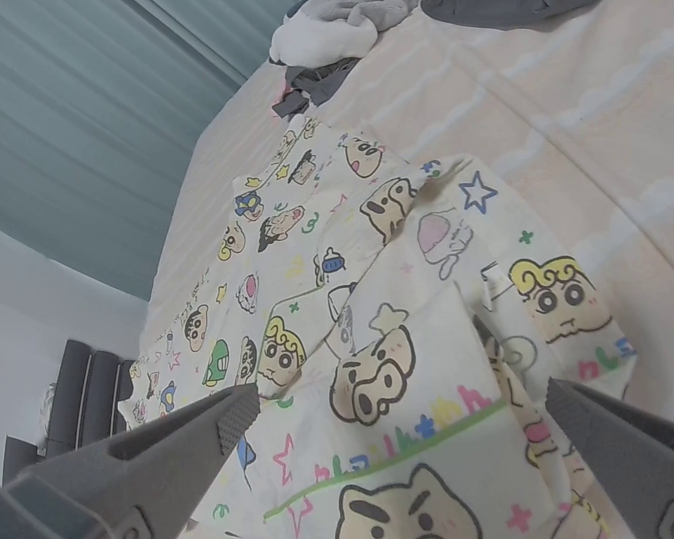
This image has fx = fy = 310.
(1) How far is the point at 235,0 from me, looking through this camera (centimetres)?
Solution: about 102 cm
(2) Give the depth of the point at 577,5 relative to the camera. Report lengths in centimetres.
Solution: about 14 cm
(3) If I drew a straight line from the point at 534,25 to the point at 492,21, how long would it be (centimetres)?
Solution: about 5 cm
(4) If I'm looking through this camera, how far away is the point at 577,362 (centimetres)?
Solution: about 10 cm
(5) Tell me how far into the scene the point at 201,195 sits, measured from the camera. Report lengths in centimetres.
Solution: about 68 cm
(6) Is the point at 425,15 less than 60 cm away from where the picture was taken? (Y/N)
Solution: Y
